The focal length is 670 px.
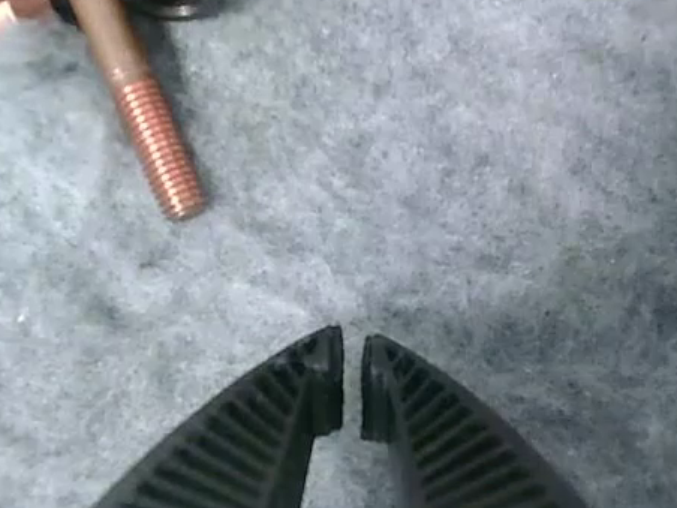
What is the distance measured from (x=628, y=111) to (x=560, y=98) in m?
0.01

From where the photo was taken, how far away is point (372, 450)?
0.458 ft

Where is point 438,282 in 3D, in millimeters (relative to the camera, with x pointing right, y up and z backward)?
(21, -6, -143)

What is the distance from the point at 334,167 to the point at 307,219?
1.3 cm

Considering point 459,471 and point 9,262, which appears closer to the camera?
point 459,471

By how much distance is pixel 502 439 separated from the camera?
97 mm

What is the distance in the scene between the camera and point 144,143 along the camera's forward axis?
138 mm

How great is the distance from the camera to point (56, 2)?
5.57 inches

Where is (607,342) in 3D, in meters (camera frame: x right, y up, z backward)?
(0.057, -0.019, -0.140)

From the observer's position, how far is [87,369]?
5.62 inches

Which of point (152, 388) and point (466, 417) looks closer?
point (466, 417)

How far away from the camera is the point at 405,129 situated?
14.6cm

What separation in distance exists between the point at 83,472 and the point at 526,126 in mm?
117

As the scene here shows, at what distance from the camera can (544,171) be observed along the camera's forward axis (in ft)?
0.47

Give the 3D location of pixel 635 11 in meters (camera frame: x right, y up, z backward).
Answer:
(0.067, 0.055, -0.147)

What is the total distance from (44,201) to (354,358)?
7.2cm

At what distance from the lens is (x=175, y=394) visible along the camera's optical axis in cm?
14.2

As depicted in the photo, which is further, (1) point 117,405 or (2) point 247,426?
(1) point 117,405

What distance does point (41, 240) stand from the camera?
0.14 m

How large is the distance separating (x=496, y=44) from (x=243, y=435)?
100mm

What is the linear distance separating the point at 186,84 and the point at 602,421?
0.11 meters
